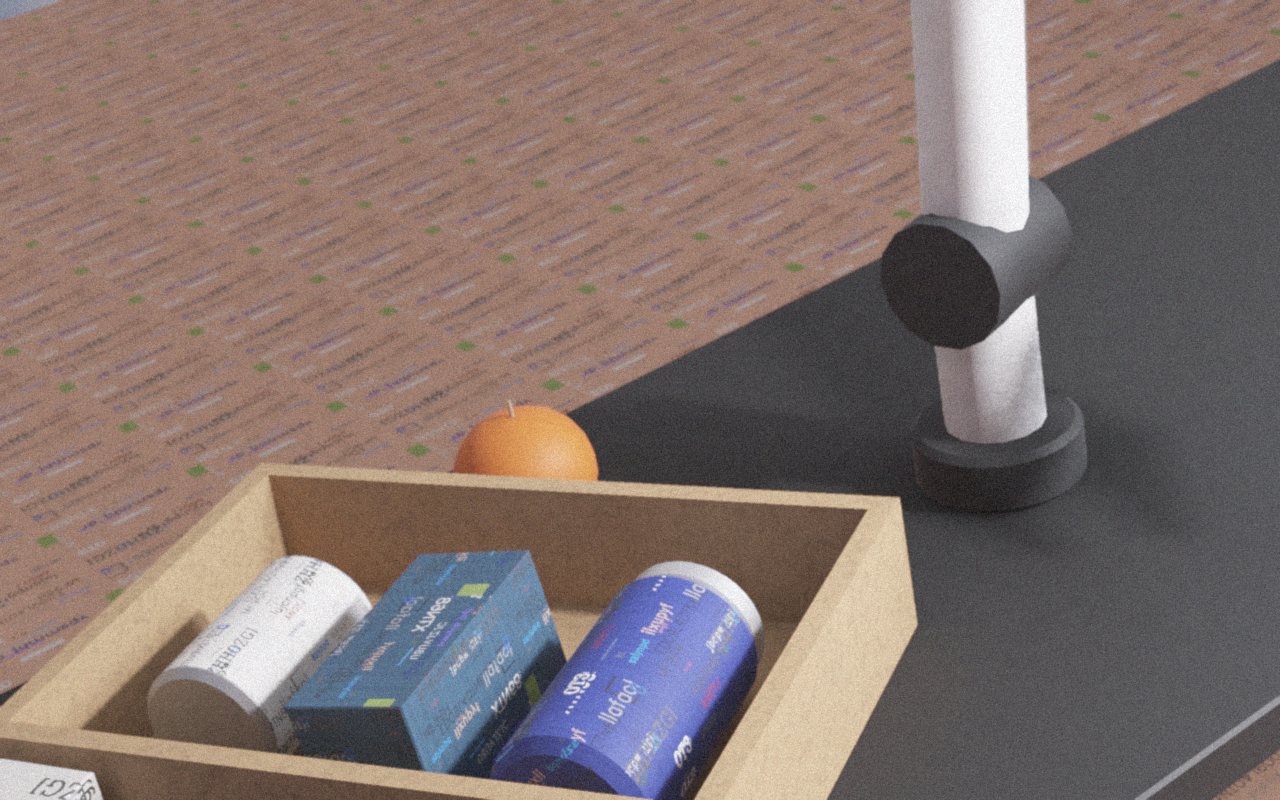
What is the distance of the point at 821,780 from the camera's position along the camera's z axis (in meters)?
0.99

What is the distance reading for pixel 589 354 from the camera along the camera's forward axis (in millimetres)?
3089

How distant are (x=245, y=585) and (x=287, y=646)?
144mm

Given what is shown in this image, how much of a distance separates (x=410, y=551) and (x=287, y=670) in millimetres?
158

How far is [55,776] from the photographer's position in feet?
3.27

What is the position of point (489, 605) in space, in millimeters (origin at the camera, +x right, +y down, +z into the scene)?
(-71, 97, 1029)

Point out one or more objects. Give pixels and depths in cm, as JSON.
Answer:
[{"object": "can", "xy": [257, 659], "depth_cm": 105.6}]

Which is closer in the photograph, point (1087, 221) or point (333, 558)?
point (333, 558)

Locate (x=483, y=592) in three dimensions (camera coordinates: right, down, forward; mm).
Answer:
(-75, 92, 1037)

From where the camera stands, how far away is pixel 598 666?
3.196 feet

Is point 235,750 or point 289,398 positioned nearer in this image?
point 235,750

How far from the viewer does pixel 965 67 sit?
1091mm

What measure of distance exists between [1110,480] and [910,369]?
198 millimetres

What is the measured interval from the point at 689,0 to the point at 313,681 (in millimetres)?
3716

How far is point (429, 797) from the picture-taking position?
926 millimetres

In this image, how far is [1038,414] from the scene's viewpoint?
119.5 centimetres

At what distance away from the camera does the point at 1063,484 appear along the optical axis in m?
1.19
